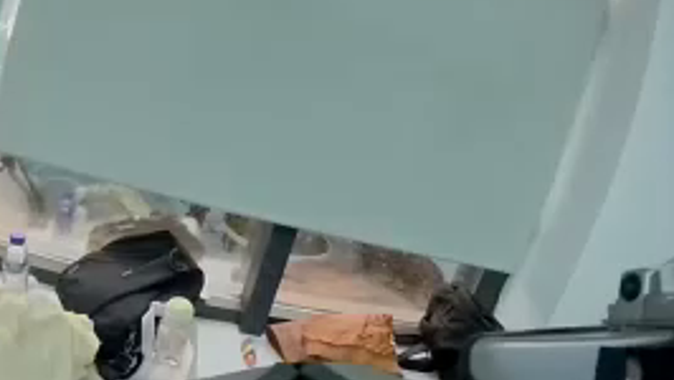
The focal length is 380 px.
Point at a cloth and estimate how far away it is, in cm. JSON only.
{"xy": [338, 338], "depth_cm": 109.4}
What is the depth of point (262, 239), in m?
1.13
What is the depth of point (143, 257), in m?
1.04
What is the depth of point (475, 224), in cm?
122.2
